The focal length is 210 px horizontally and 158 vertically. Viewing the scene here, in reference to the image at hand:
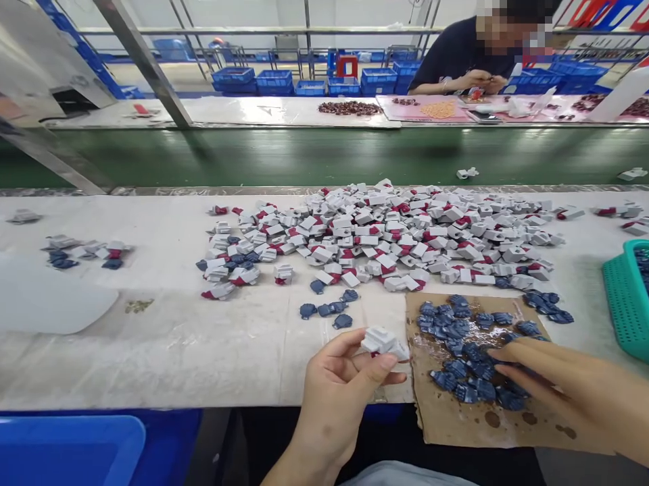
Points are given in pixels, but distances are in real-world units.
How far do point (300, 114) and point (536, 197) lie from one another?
0.781 metres

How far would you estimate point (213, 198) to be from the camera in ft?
1.409

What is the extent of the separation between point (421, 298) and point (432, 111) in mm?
917

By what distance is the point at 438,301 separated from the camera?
0.880 ft

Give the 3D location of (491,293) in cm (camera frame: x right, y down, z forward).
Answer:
(22.5, 9.1, 27.7)

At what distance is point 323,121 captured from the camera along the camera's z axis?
706 mm

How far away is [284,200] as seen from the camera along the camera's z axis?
0.417 meters

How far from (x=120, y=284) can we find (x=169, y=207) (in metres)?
0.192

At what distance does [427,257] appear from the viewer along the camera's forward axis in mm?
285

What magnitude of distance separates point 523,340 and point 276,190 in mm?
460

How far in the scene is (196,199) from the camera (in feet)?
1.391

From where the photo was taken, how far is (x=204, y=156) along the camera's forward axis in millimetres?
801

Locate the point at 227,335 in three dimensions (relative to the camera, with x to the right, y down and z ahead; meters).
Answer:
(-0.111, 0.142, 0.248)

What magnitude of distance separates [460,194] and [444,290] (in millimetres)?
229

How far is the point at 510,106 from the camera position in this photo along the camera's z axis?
0.714 metres

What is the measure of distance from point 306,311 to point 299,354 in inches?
2.30

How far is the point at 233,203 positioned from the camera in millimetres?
412

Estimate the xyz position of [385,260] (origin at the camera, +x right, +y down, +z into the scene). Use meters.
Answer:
(0.081, 0.031, 0.277)
